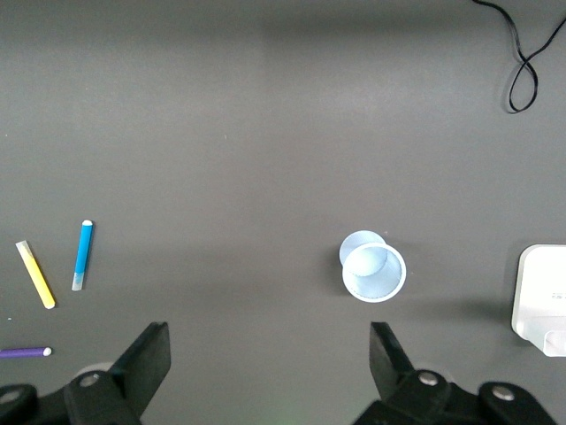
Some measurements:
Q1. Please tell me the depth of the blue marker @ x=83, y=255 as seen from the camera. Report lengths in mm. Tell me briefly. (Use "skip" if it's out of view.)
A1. The distance between the lens and the blue marker @ x=83, y=255 is 604 millimetres.

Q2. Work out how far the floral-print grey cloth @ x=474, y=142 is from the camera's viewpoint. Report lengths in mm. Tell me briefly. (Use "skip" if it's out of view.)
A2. skip

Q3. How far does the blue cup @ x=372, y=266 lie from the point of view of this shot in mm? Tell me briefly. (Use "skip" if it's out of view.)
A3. From the viewpoint of this photo, the blue cup @ x=372, y=266 is 571 millimetres away.

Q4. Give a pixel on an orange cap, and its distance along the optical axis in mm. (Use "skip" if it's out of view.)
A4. skip

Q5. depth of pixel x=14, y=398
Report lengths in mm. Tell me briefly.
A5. From the lens, pixel x=14, y=398 is about 95 millimetres away.

